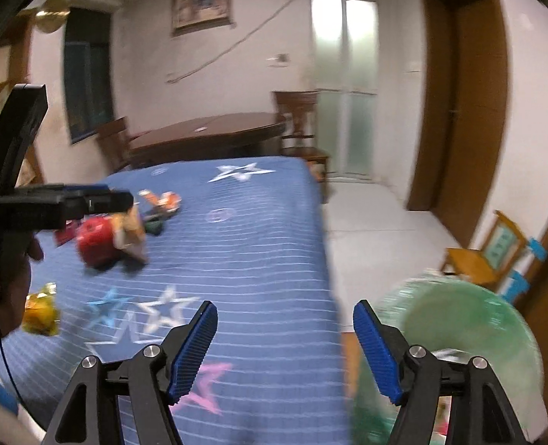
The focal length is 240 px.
Estimate the distance from the camera to the pale tiled floor. Measure in centimeters. Digits only. Answer: 171.1
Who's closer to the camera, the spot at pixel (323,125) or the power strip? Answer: not in the image
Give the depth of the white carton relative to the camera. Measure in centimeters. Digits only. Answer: not in frame
What's nearer the camera in this picture, the dark wooden dining table or the spot at pixel (461,355)? Answer: spot at pixel (461,355)
How far back from the lens is the spot at pixel (350,410)? Measure in centimeters. Digits only. Answer: 13.4
Any idea how far the spot at pixel (205,91) is from the spot at pixel (357,109)? Measure in centimeters. Digits only. Answer: 154.9
